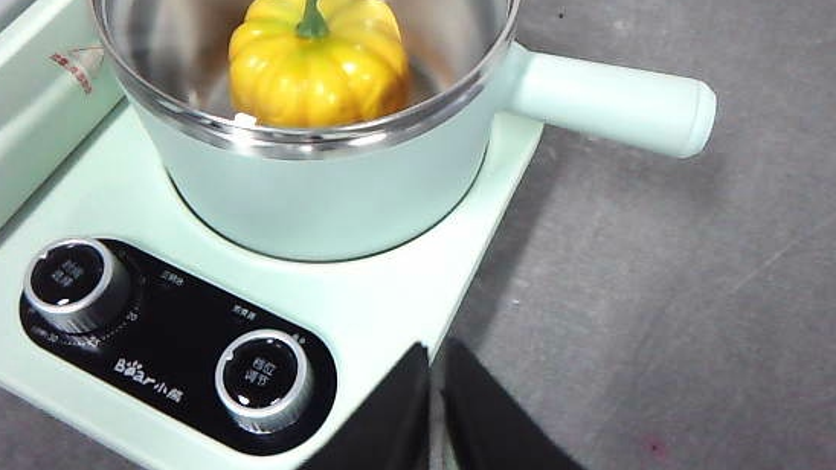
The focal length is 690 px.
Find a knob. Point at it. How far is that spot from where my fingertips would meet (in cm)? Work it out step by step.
Where the fingertips would meet: pixel (438, 364), depth: about 12.3 cm
Knob: pixel (77, 284), depth: about 26.4 cm
Forward = object depth - fingertip depth = 26.4 - 12.3 = 14.1 cm
Right of the fingertips: about -13.7 cm
Down from the fingertips: about 0.3 cm
Straight-line distance = sqrt(forward^2 + right^2 + down^2) = sqrt(14.1^2 + (-13.7)^2 + 0.3^2) = 19.7 cm
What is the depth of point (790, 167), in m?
0.40
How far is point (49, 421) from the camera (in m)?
0.31
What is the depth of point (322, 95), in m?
0.28
